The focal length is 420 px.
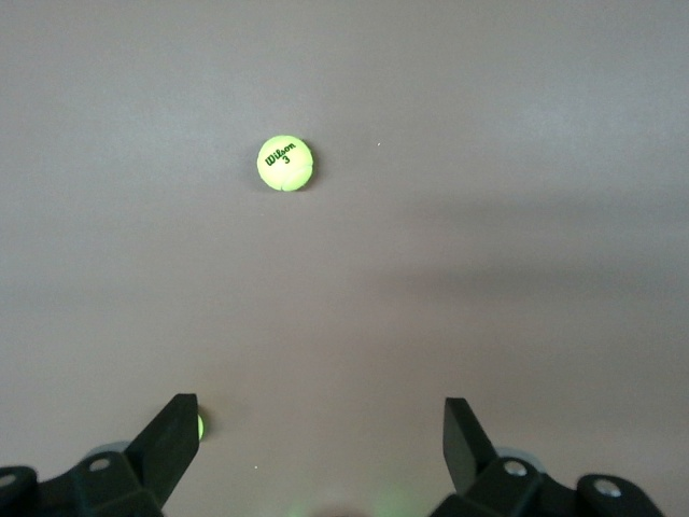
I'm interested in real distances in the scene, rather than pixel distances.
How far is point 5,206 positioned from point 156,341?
0.276 metres

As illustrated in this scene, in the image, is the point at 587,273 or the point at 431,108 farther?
the point at 587,273

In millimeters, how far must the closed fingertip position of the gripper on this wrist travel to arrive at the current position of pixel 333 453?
544

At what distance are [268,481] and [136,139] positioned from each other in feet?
1.805

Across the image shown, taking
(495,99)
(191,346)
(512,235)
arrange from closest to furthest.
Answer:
(495,99) < (512,235) < (191,346)

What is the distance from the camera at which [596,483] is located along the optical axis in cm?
9.7

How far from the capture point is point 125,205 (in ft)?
1.873

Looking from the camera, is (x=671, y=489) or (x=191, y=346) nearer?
(x=191, y=346)

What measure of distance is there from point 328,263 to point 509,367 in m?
0.312

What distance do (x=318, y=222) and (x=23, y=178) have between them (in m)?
0.406

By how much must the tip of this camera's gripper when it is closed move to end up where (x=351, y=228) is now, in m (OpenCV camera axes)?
(0.015, -0.109, 0.412)

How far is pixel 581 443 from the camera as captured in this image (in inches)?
25.49

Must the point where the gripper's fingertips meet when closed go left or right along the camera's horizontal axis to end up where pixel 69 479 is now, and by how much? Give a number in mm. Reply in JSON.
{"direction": "left", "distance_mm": 59}

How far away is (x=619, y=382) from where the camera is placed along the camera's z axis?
0.625 m

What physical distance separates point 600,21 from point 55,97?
0.704 metres

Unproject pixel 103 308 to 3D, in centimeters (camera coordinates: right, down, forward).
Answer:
(-35.5, 6.6, 60.3)

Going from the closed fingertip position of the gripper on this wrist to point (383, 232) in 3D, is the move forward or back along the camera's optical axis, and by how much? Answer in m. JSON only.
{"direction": "forward", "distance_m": 0.413}

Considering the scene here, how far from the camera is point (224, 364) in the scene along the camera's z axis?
62.1 centimetres

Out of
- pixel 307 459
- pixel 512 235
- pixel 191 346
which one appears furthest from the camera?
pixel 307 459

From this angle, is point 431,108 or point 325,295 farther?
point 325,295

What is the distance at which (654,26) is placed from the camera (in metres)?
0.519

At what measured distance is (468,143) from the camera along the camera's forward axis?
55.1cm

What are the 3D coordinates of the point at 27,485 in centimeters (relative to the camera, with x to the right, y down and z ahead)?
(-7.5, 5.2, 9.8)

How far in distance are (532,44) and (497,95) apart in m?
0.072

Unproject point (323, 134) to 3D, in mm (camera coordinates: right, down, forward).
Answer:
(-32, -170, 549)

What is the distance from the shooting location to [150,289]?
0.596m

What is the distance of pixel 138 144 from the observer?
553 mm
